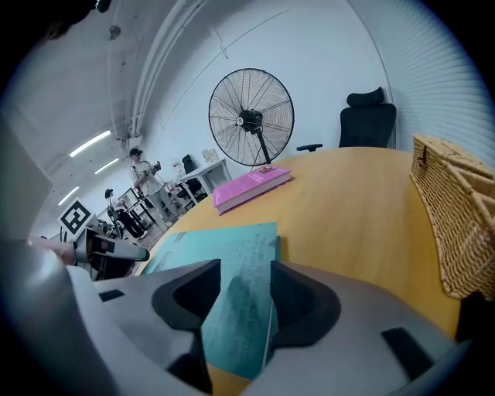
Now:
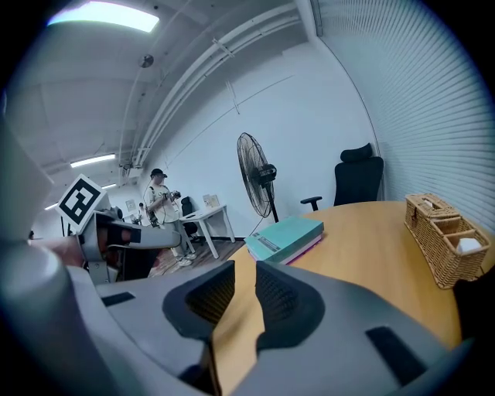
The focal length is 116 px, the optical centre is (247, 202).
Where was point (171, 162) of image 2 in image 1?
[166, 123]
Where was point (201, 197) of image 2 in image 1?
[200, 153]
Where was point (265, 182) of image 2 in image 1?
[254, 128]
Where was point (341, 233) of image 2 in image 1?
[317, 175]
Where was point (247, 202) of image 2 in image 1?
hidden
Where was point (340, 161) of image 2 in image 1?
[347, 106]
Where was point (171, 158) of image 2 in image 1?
[166, 118]
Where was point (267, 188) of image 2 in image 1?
[259, 134]
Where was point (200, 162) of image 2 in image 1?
[194, 116]
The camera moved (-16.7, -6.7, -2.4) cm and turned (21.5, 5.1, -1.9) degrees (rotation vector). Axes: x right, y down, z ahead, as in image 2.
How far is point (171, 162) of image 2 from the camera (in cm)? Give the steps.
Match in image 1: (166, 123)
Lens distortion: too large to triangulate
Estimated depth ≈ 251.7 cm
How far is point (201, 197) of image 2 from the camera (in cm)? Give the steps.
Match in image 1: (200, 153)
Lens distortion: small
With the camera's turn undone = (200, 153) rotated by (-21.5, -5.1, 1.9) degrees = (193, 197)
Disparity in x = 193 - 201 = -8 px, too small to triangulate
Estimated depth ≈ 227.4 cm
